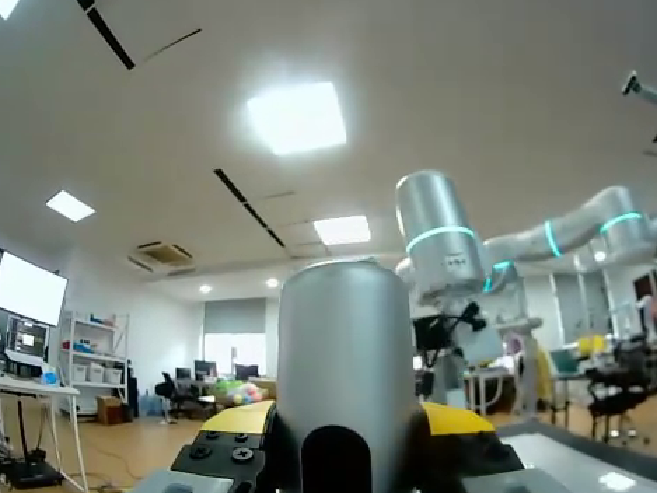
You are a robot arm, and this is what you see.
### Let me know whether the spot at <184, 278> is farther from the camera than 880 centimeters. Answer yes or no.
No.

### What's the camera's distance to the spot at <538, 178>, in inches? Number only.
99.8

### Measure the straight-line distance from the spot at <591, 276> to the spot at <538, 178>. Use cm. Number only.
274.7

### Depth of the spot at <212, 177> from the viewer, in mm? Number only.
2594

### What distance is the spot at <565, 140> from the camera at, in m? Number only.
1.956

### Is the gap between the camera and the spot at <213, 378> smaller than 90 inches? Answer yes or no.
No.

